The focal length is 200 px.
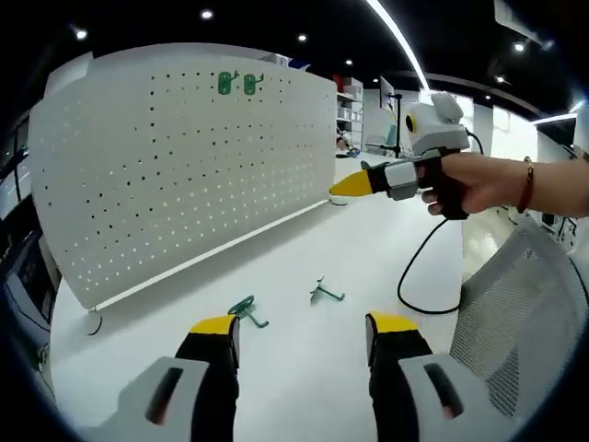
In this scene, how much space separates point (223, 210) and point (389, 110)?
7.287 feet

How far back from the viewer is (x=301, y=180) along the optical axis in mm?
481

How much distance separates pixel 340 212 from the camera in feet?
1.73

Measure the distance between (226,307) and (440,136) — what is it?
1.121 ft

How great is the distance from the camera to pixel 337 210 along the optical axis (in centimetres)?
53.8

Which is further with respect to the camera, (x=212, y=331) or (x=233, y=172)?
(x=233, y=172)

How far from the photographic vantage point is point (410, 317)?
0.22 metres

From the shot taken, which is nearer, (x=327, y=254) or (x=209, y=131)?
(x=209, y=131)

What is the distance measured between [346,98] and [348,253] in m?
4.44

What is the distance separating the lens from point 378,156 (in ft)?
5.65

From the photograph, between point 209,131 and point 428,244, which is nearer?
point 209,131

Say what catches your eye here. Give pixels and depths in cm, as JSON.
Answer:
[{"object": "pegboard", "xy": [184, 166], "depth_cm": 26.2}, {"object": "white table", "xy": [304, 249], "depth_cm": 37.4}]

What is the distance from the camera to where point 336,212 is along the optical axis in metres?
0.53

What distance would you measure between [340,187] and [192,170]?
234mm

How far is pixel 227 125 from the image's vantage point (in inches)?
11.46

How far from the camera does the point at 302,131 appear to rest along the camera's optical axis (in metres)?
0.42

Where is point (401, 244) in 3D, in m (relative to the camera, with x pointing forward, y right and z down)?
(0.381, 0.222, 0.040)

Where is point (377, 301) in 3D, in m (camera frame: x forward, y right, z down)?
(0.251, 0.114, 0.110)
